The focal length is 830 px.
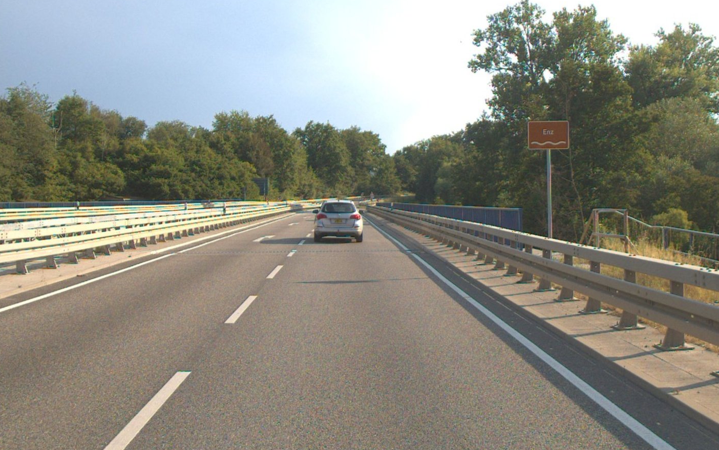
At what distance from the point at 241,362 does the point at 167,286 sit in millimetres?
6916

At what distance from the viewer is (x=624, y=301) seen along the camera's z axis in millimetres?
9055

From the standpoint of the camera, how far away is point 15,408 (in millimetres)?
5980

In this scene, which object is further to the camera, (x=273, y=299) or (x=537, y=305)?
(x=273, y=299)

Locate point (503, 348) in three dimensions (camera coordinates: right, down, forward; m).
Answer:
(1.50, 1.22, 8.61)

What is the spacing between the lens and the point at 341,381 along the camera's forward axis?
6.97 metres

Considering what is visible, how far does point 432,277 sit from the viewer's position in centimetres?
1648

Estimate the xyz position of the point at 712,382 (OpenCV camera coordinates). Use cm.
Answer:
(284, 121, 668)

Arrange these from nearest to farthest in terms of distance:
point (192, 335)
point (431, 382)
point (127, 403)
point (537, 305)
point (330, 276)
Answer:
1. point (127, 403)
2. point (431, 382)
3. point (192, 335)
4. point (537, 305)
5. point (330, 276)

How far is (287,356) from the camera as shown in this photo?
8065 mm

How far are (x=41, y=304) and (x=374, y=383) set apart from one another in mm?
6735

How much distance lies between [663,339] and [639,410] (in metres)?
2.61

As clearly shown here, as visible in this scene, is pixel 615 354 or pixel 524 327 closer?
pixel 615 354

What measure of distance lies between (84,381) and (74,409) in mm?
874

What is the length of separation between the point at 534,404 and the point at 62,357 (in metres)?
4.48

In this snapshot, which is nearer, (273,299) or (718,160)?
(273,299)

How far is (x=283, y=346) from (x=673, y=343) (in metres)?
3.91

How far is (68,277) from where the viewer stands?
1572 cm

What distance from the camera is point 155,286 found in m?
14.3

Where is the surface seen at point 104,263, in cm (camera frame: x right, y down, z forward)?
(-557, 80, 1812)

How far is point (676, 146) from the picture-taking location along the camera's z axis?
7610 centimetres

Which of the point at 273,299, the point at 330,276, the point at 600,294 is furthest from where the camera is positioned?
the point at 330,276

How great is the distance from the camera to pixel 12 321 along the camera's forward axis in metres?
10.2
